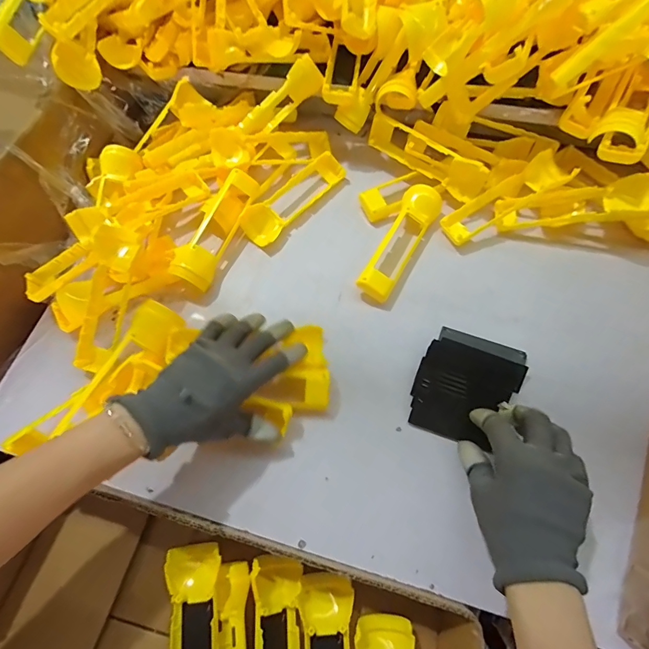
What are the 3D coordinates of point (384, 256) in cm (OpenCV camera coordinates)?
(7.7, -8.7, 48.9)

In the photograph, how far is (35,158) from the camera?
48.3 centimetres

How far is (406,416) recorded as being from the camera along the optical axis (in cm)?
40.0

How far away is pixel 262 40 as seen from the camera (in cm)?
49.2

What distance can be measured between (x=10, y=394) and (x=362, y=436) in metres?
0.410

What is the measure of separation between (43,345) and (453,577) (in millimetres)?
519

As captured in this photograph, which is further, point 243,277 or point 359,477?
point 243,277

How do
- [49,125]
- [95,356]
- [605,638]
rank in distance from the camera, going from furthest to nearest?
[49,125], [95,356], [605,638]

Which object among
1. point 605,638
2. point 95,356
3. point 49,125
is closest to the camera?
point 605,638

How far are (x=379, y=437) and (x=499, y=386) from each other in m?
0.136

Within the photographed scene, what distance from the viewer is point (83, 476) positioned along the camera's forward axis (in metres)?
0.283

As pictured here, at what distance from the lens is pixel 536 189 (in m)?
0.475

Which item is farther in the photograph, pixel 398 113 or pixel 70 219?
pixel 398 113

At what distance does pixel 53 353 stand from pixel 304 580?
391 mm

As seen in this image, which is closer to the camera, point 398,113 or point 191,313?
point 191,313

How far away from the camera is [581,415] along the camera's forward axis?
1.280 ft

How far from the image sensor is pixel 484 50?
1.354 ft

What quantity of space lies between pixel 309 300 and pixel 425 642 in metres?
0.366

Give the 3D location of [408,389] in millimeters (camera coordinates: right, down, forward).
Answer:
(90, 69, 410)

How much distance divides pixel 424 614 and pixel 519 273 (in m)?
0.374

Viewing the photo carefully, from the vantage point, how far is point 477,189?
0.490 m

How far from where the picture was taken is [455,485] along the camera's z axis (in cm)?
36.6

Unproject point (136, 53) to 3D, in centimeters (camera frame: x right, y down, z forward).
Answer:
(-25.5, -36.8, 51.8)
